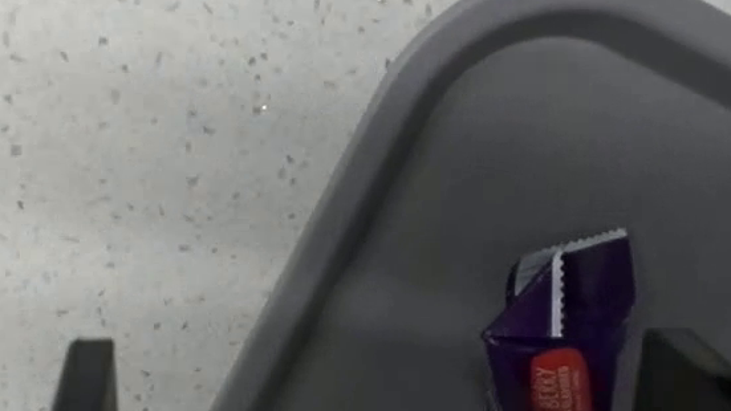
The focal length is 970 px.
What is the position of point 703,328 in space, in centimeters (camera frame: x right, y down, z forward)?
(10.5, 3.9, 32.8)

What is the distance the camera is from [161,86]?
0.275 metres

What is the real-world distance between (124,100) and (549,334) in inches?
5.56

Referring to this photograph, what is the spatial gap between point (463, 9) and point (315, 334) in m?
0.107

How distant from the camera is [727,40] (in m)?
0.282

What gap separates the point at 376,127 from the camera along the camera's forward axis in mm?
273

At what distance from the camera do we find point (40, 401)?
0.299 metres

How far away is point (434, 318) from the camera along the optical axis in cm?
31.1

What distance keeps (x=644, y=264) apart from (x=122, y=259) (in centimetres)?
16.0

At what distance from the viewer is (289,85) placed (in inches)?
11.10

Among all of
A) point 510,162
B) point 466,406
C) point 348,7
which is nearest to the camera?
point 348,7

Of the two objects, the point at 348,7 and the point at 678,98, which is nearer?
the point at 348,7

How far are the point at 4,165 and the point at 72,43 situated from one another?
4.2 centimetres

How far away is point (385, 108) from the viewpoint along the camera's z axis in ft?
0.891

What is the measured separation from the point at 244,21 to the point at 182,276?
8.0cm

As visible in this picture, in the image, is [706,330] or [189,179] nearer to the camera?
[189,179]

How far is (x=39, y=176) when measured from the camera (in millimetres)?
276

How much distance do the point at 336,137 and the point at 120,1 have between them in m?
0.073

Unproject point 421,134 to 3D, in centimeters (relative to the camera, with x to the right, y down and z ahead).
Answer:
(1.5, -2.0, 29.1)

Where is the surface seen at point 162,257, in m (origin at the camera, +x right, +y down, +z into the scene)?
(-0.062, 0.016, 0.292)

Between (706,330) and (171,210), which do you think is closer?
(171,210)

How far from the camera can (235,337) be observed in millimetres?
305

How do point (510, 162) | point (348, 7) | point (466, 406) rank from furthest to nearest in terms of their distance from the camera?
point (466, 406) > point (510, 162) > point (348, 7)
